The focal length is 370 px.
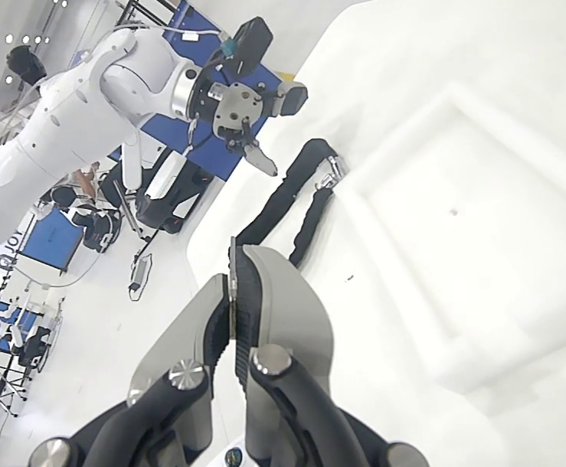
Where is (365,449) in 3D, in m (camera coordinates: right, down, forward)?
(0.017, 0.043, 0.074)

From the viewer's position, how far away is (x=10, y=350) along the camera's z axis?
3646mm

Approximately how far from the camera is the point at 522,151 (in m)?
0.331

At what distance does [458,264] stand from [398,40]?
384 mm

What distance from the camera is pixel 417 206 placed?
398 mm

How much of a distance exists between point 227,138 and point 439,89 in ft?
0.840

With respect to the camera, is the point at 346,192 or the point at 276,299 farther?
the point at 346,192

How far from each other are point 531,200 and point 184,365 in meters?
0.322

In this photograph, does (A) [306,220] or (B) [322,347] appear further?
(A) [306,220]

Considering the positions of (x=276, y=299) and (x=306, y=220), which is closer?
(x=276, y=299)

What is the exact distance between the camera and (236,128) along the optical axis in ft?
1.646

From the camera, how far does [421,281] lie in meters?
0.353

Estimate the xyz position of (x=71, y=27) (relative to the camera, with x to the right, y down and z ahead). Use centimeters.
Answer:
(-313.4, -314.1, 528.9)

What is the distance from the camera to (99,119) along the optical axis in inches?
18.94

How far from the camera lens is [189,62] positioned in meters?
0.493

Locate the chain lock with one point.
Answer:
(282, 200)

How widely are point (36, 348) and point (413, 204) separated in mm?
4633

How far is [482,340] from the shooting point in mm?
279
